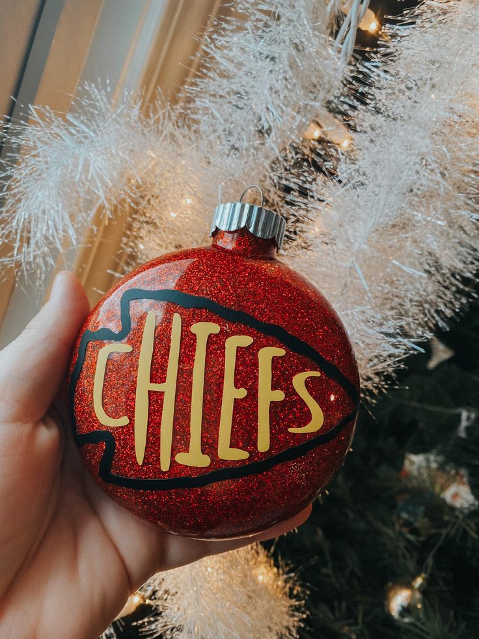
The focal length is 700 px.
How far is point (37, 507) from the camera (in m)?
0.23
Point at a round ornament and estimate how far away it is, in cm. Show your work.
Location: (215, 386)
Endpoints: (184, 535), (252, 206)
Size in pixels = sqrt((252 - 184)^2 + (535 - 206)^2) = 336 px
Real size ≈ 9.5 cm
Distance from the camera = focal length * real size / size in pixels = 700 * 9.5 / 336 = 19.8 cm
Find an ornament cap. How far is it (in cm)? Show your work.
Location: (249, 219)
Endpoints: (213, 212), (285, 227)
Size in pixels = sqrt((285 - 213)^2 + (227 - 212)^2) = 74 px
Real size ≈ 2.3 cm
Distance from the camera = focal length * real size / size in pixels = 700 * 2.3 / 74 = 21.8 cm
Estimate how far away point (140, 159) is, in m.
0.25
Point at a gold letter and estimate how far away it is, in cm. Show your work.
Location: (150, 386)
Endpoints: (154, 312), (162, 469)
Size in pixels = sqrt((162 - 154)^2 + (469 - 312)^2) = 157 px
Real size ≈ 4.4 cm
Distance from the camera = focal length * real size / size in pixels = 700 * 4.4 / 157 = 19.6 cm
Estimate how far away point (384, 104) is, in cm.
24.1
